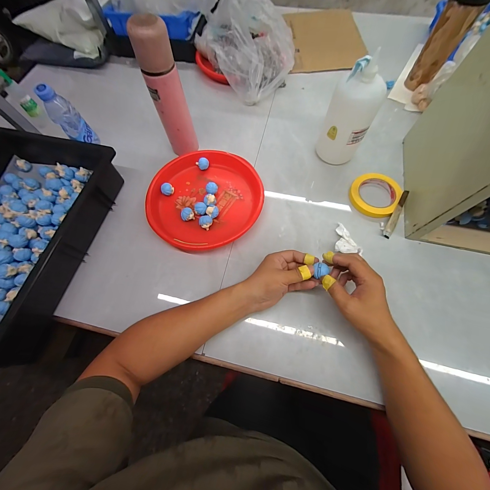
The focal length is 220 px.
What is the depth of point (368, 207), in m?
0.485
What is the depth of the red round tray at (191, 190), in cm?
50.9
